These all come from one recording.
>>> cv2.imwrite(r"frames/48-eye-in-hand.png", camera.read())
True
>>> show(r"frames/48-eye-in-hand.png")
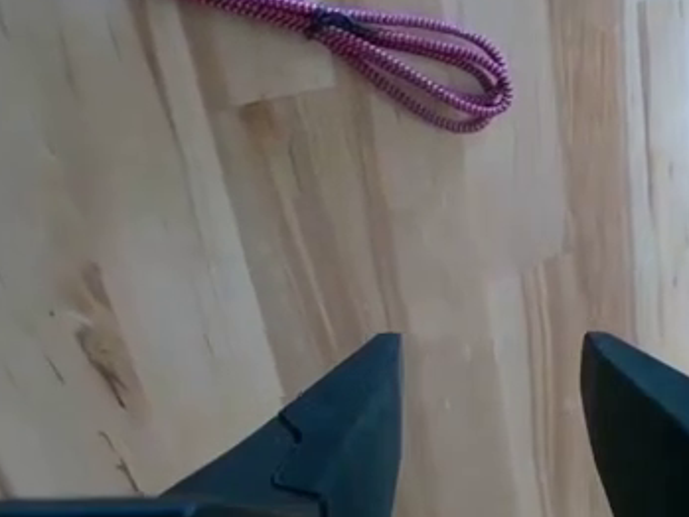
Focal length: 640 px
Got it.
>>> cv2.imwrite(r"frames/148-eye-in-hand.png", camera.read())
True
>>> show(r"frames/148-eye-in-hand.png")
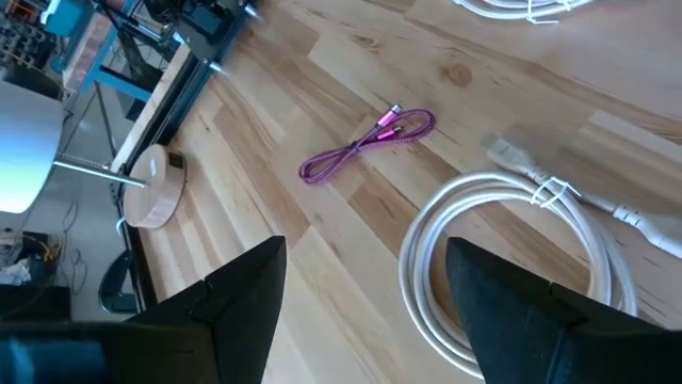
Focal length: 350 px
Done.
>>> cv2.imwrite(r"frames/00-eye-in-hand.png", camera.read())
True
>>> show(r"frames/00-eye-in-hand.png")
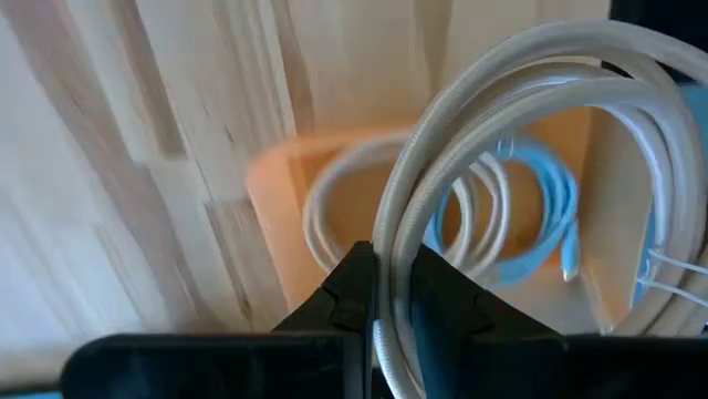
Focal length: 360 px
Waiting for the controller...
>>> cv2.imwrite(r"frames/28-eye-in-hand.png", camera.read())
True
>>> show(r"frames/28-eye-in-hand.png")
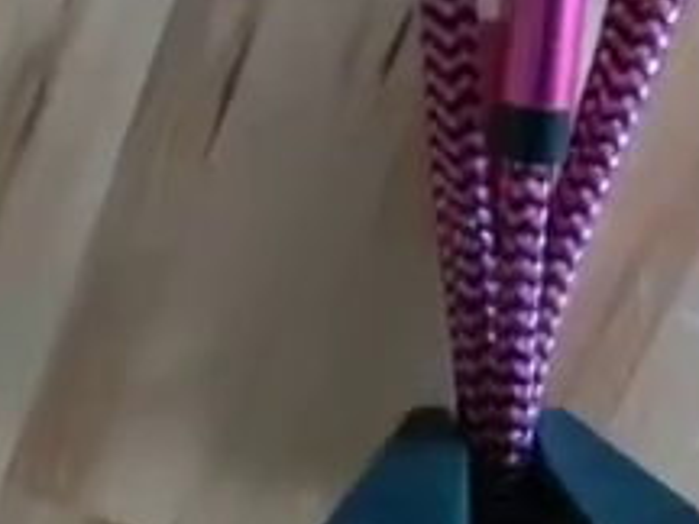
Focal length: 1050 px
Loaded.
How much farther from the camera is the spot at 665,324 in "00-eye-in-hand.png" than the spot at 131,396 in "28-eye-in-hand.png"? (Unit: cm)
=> 2.3 cm.
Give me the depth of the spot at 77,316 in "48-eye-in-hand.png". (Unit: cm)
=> Around 21.8 cm.
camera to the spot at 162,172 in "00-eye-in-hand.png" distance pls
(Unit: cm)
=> Around 27.8 cm.
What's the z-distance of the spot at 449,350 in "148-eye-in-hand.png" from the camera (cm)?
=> Around 24.0 cm.
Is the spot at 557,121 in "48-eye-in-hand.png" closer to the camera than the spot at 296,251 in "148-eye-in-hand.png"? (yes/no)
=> Yes.
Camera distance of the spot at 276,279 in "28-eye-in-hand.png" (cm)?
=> Around 9.7 cm.
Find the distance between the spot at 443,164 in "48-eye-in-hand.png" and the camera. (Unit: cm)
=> Around 24.0 cm.
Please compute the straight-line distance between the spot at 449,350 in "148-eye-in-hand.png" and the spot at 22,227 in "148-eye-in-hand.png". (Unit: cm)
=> Around 562.5 cm.
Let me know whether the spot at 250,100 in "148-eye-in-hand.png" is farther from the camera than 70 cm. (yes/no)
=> No.
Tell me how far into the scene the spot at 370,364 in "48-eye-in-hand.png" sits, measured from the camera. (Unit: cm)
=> Around 9.2 cm.
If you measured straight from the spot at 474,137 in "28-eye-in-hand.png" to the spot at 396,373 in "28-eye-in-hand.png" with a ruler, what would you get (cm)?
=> Around 2.4 cm.
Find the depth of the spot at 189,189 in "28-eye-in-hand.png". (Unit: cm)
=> Around 9.6 cm.
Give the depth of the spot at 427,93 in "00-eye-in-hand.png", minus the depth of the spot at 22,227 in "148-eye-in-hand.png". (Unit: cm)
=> -391.9 cm.
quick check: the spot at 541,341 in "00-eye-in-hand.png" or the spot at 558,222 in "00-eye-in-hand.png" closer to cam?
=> The spot at 541,341 in "00-eye-in-hand.png".
